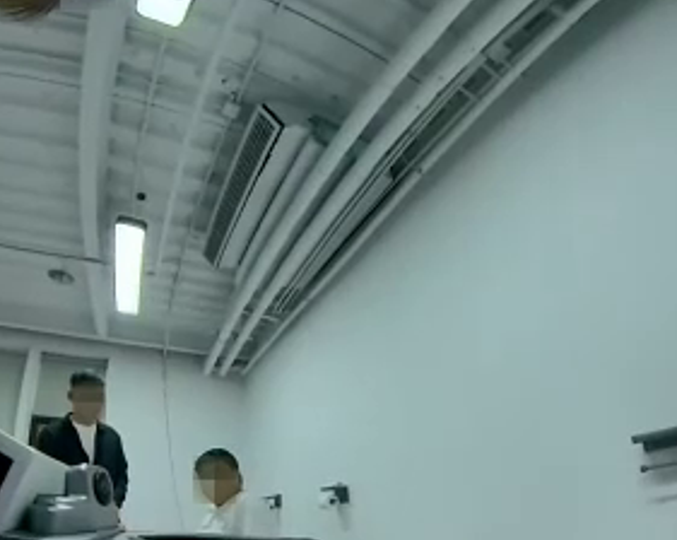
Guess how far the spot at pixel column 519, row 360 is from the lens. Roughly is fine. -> 44 inches
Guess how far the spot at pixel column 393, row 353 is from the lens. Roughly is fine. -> 69 inches
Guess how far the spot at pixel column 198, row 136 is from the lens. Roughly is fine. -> 83 inches
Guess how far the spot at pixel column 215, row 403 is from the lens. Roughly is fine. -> 150 inches
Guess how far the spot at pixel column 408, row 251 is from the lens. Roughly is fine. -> 75 inches
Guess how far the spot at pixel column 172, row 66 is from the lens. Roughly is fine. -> 69 inches
